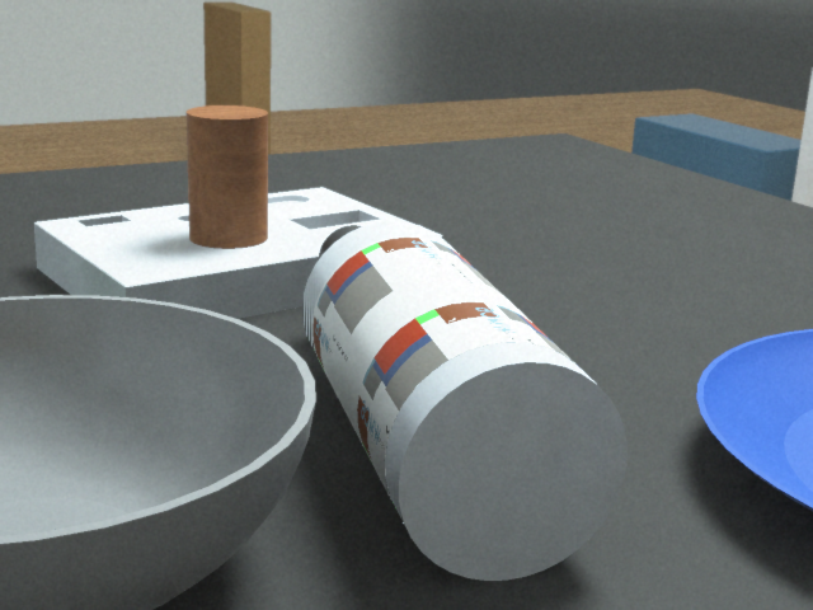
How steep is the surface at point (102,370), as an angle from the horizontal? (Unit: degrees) 58°
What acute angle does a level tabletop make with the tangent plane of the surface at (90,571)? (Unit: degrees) 74°
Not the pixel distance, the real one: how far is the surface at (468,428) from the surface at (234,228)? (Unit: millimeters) 263 mm
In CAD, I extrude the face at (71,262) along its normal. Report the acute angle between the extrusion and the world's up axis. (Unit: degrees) 90°
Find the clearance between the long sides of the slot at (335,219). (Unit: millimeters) 22 mm
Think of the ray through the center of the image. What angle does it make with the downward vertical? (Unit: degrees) 71°
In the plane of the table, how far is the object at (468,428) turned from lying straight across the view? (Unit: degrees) 75°
